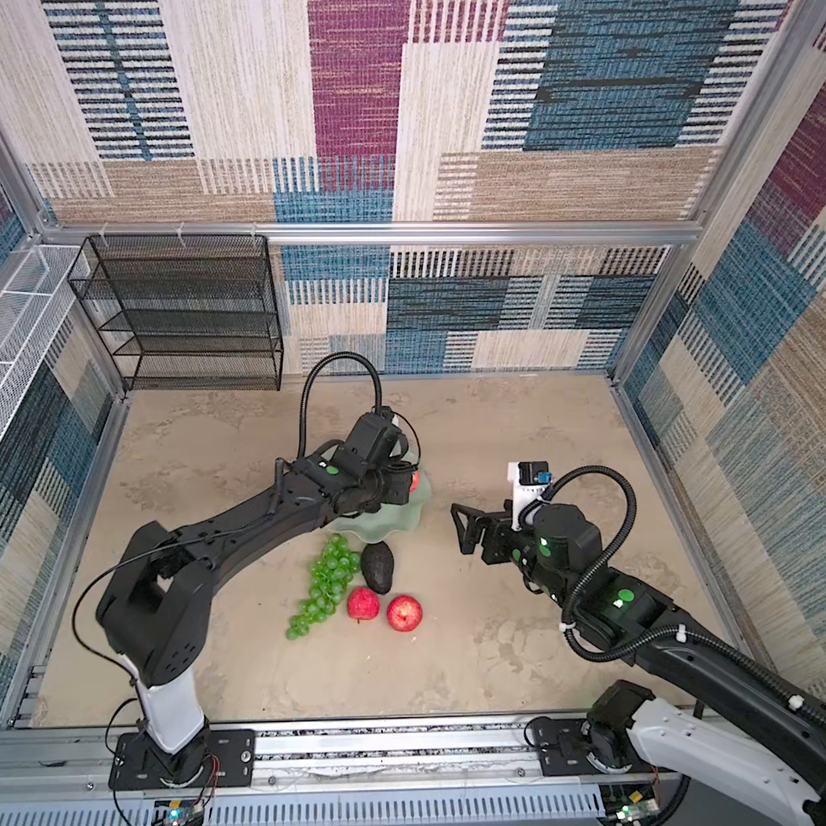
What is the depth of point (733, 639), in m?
0.90
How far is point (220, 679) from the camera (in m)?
0.82
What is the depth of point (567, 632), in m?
0.58
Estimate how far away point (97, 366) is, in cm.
118.2
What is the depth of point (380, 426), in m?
0.67
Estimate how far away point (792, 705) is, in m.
0.46
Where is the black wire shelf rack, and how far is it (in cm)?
(175, 312), 113.0 cm
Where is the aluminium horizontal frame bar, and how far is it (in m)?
(462, 230), 1.008 m
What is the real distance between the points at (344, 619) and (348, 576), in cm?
6.9
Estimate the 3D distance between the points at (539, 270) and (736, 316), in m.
0.35
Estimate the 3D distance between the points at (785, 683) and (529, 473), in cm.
31.1
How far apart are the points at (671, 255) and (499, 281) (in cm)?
32.8
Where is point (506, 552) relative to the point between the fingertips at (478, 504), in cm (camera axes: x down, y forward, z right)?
4.9, -9.8, 1.4
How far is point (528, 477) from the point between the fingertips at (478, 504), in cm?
13.6
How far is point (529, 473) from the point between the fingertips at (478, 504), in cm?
13.9
